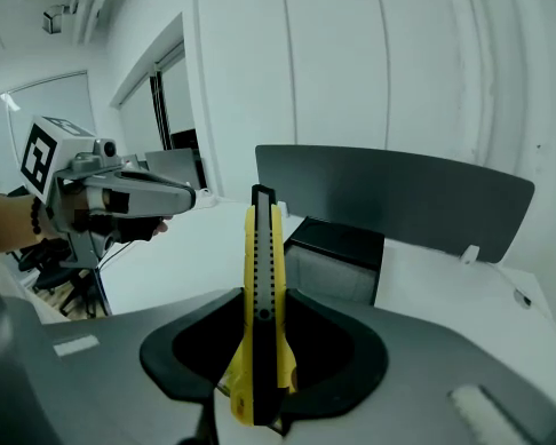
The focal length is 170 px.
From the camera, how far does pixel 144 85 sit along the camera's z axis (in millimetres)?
1071

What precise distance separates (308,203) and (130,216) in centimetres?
48.3

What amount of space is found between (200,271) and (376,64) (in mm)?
738

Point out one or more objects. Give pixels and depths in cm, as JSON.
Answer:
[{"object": "knife", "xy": [261, 293], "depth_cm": 11.2}]

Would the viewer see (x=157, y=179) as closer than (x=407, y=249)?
Yes

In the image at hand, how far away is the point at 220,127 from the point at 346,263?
2.529ft

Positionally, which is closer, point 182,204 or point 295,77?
point 182,204

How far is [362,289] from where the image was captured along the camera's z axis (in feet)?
0.928

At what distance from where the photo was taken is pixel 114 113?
1.573 meters

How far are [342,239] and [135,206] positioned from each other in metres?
0.372

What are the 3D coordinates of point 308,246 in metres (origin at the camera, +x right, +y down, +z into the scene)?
(0.066, 0.053, 0.376)

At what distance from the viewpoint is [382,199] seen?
414 millimetres

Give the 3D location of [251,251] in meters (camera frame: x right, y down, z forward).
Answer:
(-0.019, 0.021, 0.123)

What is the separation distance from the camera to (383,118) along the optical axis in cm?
40.8

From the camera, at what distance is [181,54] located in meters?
0.768

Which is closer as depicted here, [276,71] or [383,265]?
[383,265]

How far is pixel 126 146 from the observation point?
186.6cm

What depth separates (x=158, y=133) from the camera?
127.5 cm
